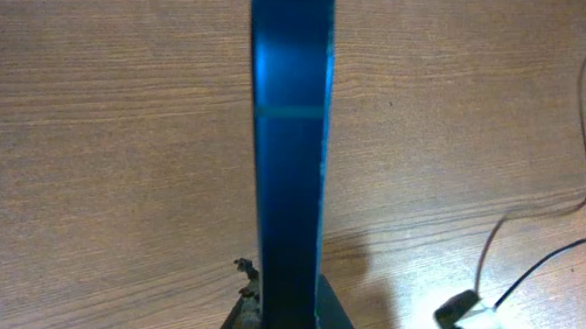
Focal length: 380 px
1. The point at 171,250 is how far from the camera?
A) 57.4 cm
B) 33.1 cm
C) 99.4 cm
B
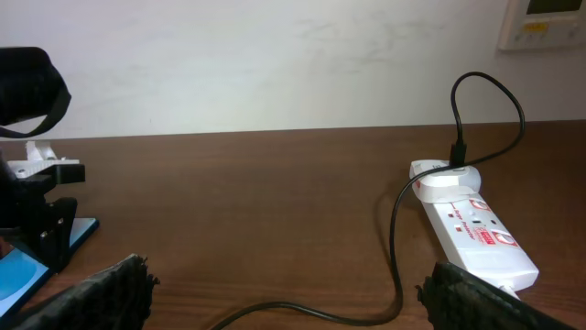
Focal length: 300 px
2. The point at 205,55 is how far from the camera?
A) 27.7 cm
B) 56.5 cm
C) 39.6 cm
B
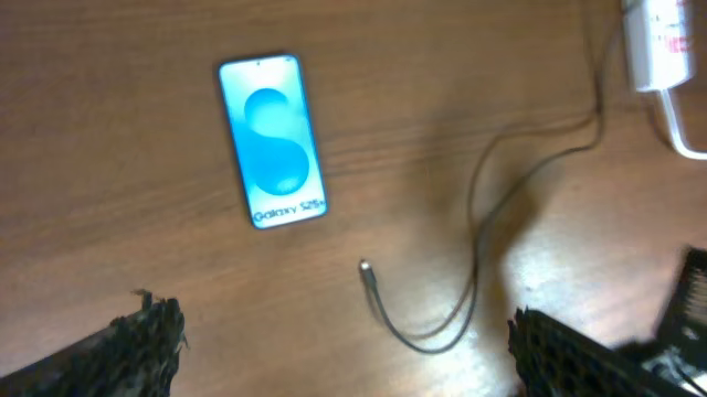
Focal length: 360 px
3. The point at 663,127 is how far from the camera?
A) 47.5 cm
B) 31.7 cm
A
